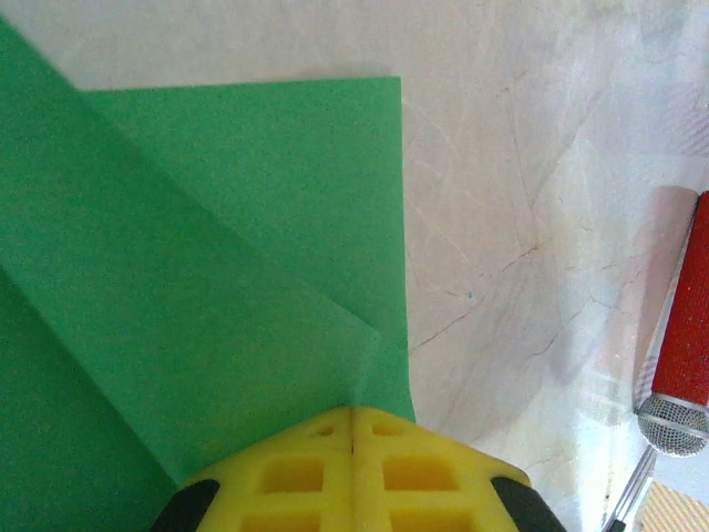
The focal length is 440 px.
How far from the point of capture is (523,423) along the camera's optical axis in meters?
0.18

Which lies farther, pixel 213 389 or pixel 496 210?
pixel 496 210

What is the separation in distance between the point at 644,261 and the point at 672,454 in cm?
19.5

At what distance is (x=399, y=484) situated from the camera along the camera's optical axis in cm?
7.3

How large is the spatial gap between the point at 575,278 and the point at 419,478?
0.15m

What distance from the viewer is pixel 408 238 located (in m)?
0.10

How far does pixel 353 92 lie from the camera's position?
7.8cm

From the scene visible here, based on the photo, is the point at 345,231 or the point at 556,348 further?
the point at 556,348

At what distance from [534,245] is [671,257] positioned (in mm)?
294

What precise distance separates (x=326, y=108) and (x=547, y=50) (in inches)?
3.53

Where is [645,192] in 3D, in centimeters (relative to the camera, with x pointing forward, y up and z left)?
(24.7, 4.3, -17.0)

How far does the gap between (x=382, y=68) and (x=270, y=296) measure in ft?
0.15

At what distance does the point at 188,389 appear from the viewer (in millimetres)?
66

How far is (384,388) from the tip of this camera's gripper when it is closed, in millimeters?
14

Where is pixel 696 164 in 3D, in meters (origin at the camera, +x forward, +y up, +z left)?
(0.354, 0.085, -0.287)

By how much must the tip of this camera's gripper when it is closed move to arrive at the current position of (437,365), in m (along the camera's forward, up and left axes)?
(0.026, 0.009, -0.023)

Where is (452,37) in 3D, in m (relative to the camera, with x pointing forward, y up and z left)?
(0.094, 0.050, -0.023)

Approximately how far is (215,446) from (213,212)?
0.127ft

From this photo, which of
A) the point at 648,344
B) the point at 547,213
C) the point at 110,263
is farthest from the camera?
the point at 648,344

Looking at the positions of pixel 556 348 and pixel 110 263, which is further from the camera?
pixel 556 348

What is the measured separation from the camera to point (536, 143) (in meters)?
0.13

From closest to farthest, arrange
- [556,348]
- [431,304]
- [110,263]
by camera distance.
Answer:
[110,263]
[431,304]
[556,348]

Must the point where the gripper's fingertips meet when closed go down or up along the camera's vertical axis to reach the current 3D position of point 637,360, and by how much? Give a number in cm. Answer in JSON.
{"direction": "down", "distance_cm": 3.8}

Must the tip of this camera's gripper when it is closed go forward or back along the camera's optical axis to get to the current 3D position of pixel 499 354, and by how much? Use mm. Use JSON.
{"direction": "forward", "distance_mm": 53}

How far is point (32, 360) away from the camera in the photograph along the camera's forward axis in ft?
0.17

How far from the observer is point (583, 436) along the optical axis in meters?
0.26

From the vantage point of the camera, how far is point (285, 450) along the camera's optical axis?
72 mm
